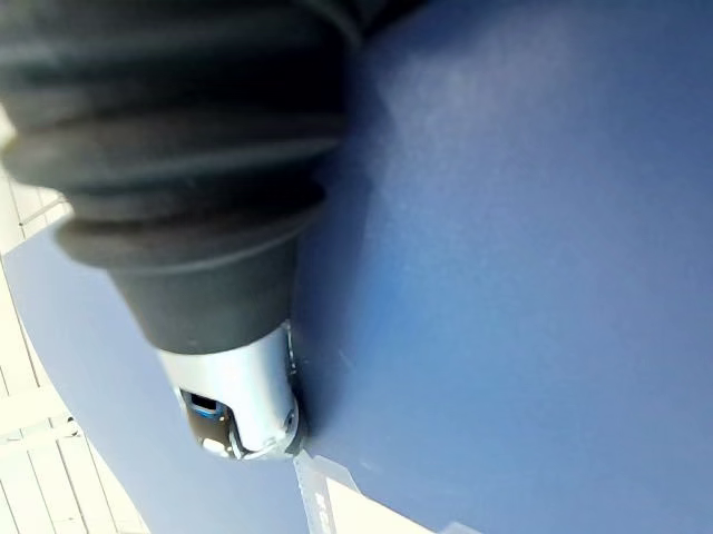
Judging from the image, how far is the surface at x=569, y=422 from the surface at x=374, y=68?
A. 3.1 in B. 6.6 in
A

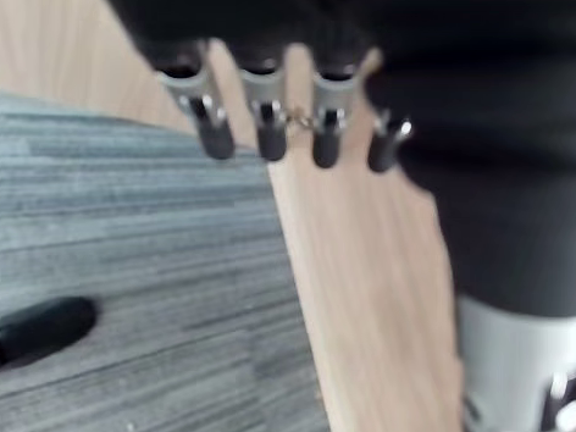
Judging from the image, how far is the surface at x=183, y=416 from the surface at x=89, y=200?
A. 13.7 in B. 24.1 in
A

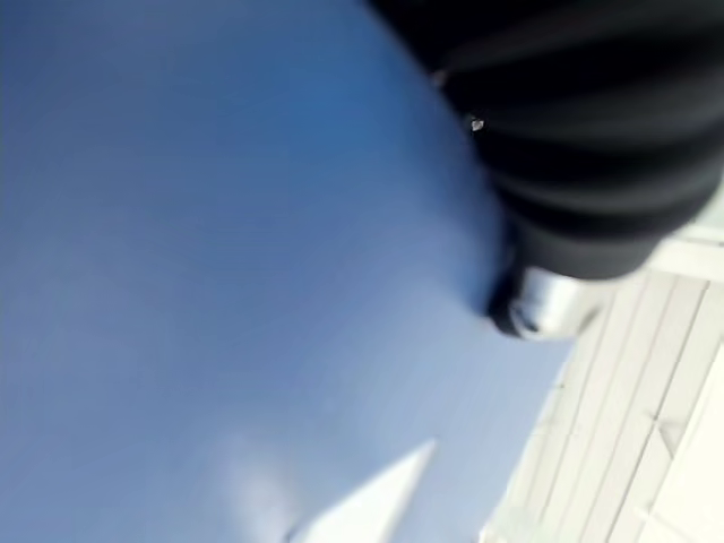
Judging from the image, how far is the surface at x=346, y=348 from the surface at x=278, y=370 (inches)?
0.6 in

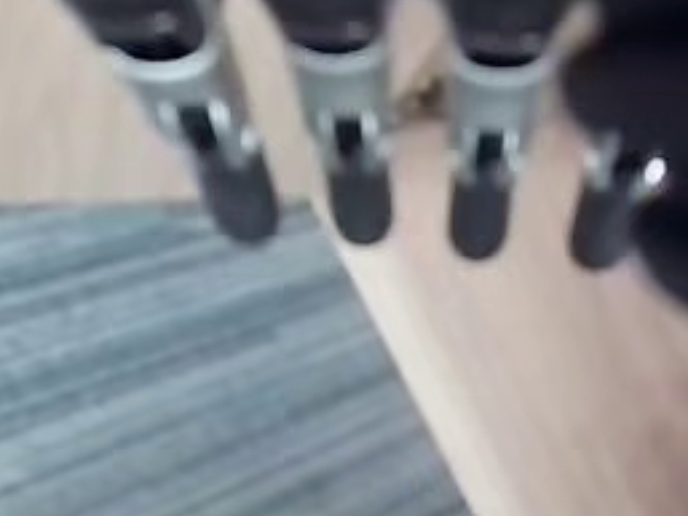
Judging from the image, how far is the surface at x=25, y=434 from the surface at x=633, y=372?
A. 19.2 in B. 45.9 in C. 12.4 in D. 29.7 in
A

